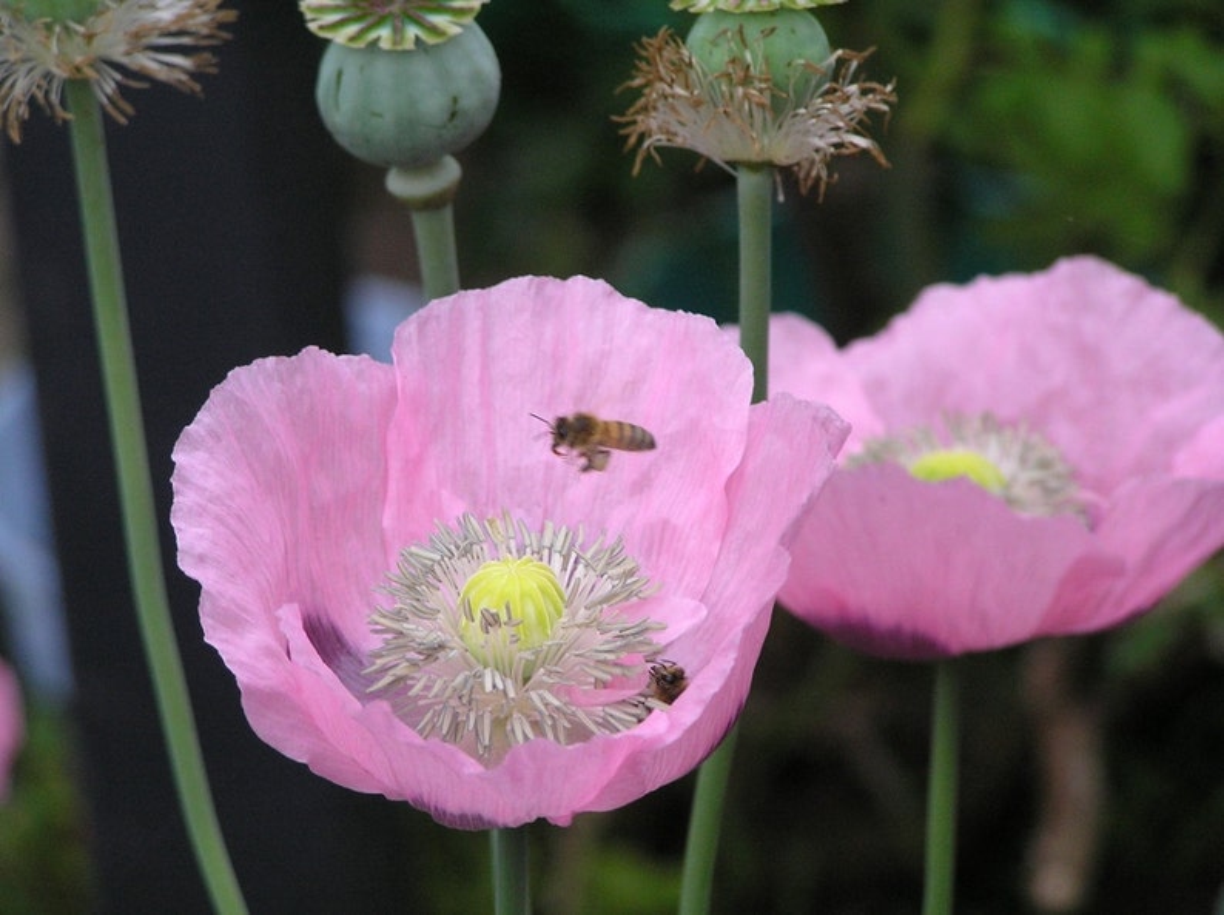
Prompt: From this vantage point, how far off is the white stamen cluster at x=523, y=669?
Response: Roughly 0.455 metres.

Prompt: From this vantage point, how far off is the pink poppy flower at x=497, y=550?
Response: Roughly 0.467 metres.

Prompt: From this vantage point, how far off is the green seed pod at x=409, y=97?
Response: Roughly 0.415 metres.

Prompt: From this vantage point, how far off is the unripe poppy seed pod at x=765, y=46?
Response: Roughly 0.406 metres.

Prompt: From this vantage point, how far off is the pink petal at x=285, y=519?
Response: Roughly 0.435 metres.

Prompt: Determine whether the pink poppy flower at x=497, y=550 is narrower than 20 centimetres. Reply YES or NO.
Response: YES.

